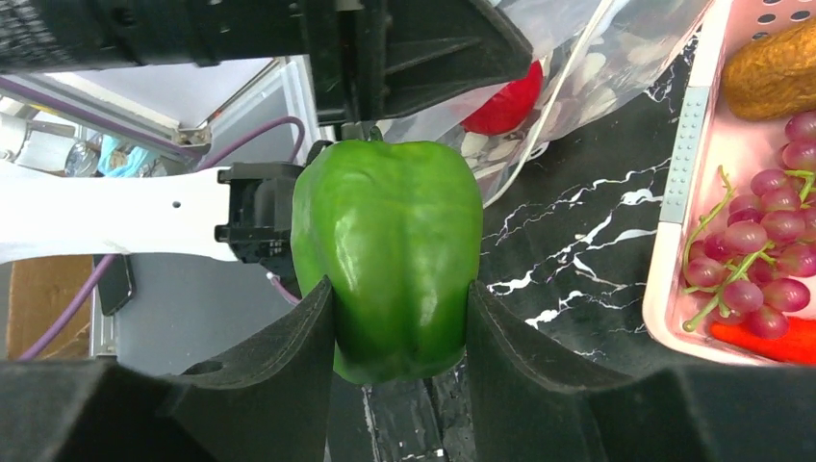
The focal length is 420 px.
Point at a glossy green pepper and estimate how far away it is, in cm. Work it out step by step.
Position in the image: (386, 202)
Opposite edges: (384, 381), (388, 144)
Apparent size = √((388 - 384)² + (381 - 144)²) = 237 px
True size ≈ 7.9 cm
Distance from the camera = focal length × true size / apparent size = 420 × 7.9 / 237 = 14.0 cm
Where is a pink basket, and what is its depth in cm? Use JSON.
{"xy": [732, 143], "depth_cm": 28.3}
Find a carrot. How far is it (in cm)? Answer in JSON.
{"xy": [791, 348], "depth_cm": 22.5}
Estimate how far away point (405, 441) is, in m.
0.363
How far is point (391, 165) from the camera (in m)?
0.138
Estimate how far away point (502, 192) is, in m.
0.357
